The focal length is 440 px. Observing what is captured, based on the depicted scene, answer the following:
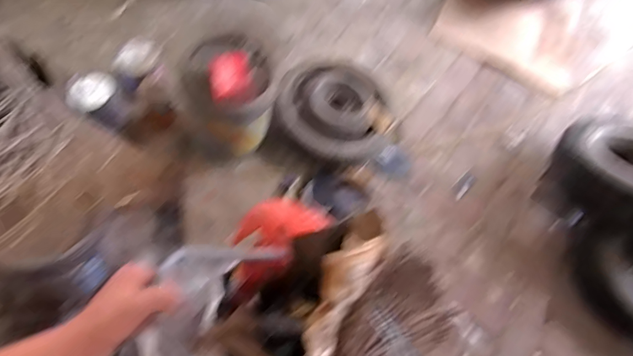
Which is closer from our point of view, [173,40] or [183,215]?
[183,215]

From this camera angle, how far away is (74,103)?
53.63 inches

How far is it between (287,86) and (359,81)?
26.7 centimetres

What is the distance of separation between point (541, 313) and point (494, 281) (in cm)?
17.4

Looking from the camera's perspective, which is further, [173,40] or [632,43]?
[632,43]

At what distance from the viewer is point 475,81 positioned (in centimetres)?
187.0

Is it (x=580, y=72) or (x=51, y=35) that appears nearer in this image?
(x=51, y=35)

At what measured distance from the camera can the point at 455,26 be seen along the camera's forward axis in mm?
2000

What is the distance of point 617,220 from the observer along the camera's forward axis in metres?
1.356

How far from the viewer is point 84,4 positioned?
1779 mm

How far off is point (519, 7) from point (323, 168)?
4.111 feet

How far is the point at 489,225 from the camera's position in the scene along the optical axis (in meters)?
1.606

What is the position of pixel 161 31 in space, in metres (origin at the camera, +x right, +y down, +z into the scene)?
(-0.627, -0.593, 1.776)

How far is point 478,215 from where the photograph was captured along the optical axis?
162.2cm

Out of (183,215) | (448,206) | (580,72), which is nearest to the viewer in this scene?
(183,215)

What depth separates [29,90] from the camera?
48.70 inches

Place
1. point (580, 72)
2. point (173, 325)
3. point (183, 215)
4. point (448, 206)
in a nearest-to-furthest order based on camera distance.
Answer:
1. point (173, 325)
2. point (183, 215)
3. point (448, 206)
4. point (580, 72)

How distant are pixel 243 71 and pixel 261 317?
76.6 centimetres

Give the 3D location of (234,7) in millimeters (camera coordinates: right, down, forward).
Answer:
(-357, -739, 1906)

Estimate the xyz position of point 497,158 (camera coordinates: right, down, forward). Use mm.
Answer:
(705, -74, 1717)

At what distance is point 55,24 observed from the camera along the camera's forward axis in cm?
170.0

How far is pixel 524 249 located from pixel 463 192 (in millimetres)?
286

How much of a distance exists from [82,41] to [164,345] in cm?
119.7
